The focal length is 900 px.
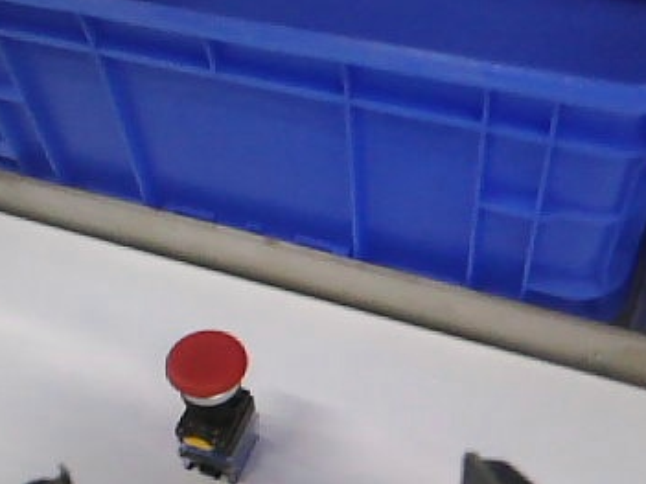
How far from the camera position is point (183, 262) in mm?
564

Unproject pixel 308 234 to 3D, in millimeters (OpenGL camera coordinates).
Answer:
(-9, 4, -523)

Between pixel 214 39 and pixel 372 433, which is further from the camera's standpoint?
pixel 372 433

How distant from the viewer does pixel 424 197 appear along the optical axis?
1.513ft

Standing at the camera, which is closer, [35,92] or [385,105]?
[385,105]

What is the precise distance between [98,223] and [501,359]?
26.3cm

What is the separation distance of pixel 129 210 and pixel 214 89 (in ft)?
0.430

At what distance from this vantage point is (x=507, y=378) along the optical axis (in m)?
0.491

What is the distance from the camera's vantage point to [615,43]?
61.8 cm

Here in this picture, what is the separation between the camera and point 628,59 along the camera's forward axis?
0.608m

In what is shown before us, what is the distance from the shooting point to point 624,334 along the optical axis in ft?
1.530

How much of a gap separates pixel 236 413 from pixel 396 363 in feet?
0.363

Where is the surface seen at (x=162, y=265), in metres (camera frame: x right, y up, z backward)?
(-0.100, -0.015, -0.559)

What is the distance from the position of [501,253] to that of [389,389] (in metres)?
0.093

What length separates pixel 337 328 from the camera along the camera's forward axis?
0.518 m

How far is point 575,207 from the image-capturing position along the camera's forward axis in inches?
16.89

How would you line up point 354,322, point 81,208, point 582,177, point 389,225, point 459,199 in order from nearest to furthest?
point 582,177
point 459,199
point 389,225
point 354,322
point 81,208

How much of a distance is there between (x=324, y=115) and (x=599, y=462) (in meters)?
0.216

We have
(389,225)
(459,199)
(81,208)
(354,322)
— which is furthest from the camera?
(81,208)

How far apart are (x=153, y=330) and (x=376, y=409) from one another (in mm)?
139

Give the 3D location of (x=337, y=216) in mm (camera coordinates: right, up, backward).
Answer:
(8, 14, -499)

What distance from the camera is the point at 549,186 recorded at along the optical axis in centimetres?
42.3
